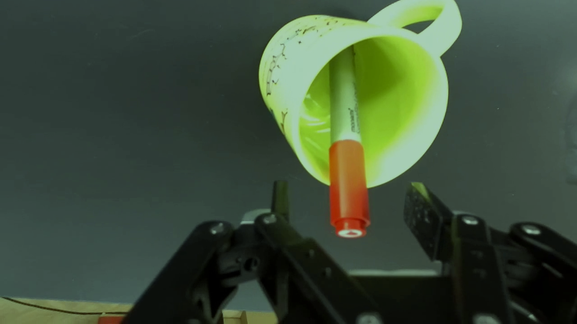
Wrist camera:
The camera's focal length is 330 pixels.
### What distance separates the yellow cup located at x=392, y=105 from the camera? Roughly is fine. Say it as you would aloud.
twenty-one centimetres

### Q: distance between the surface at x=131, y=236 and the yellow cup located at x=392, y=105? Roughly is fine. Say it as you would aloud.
twenty-three centimetres

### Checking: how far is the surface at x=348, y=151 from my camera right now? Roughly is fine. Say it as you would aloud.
seventeen centimetres

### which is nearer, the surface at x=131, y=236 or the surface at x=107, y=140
the surface at x=107, y=140

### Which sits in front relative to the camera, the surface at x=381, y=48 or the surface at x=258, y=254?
the surface at x=258, y=254

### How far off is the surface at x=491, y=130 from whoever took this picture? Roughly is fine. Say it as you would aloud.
thirty-two centimetres

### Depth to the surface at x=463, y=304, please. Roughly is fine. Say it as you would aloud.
seven centimetres

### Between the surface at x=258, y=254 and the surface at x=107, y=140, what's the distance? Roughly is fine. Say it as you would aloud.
seventeen centimetres

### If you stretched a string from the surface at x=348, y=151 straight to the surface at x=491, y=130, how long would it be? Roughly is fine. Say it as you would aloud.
twenty-three centimetres

